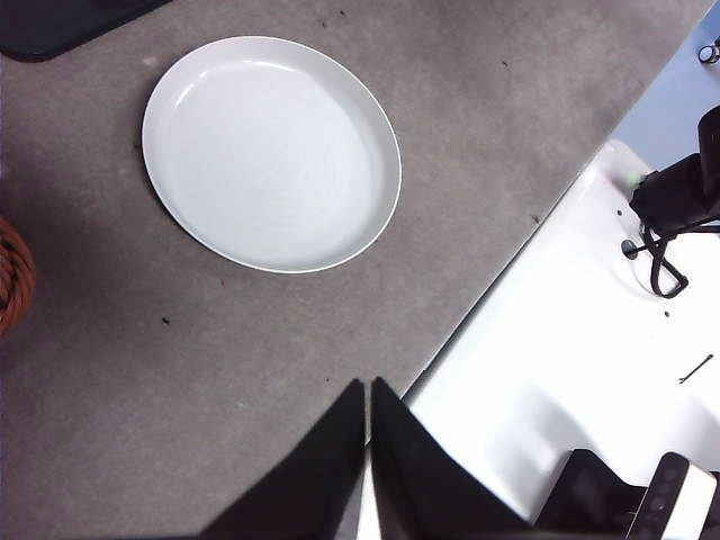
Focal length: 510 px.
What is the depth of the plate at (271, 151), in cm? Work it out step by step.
Real span ~ 18.8 cm
Edge pixels: (152, 94), (392, 214)
Span in the image = sqrt((392 - 152)**2 + (214 - 94)**2) = 268 px
Depth = focal length * real span / span in the image = 510 * 18.8 / 268 = 35.8 cm
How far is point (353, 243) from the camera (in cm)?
38.1
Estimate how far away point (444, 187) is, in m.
0.44
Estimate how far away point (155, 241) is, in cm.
33.7
